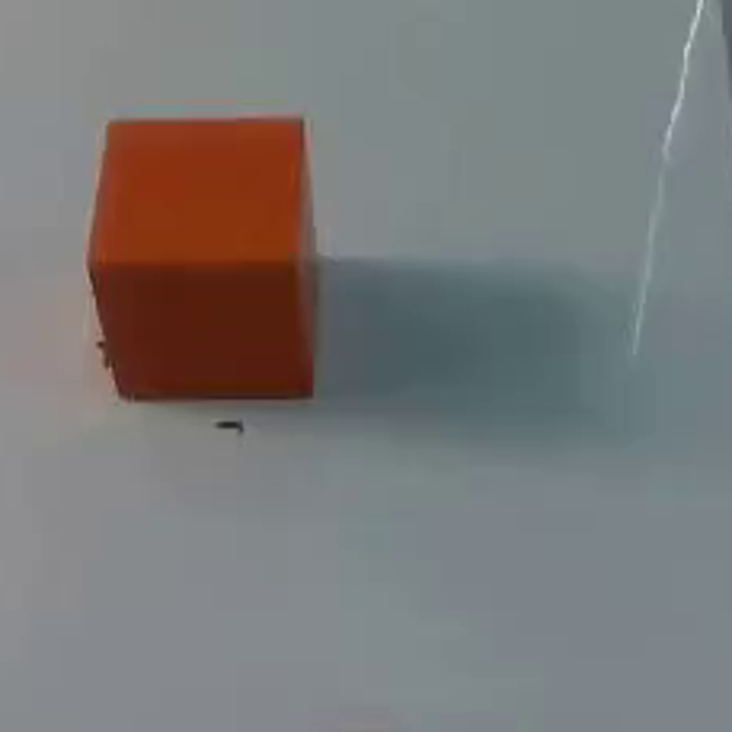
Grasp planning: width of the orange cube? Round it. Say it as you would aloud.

Five centimetres

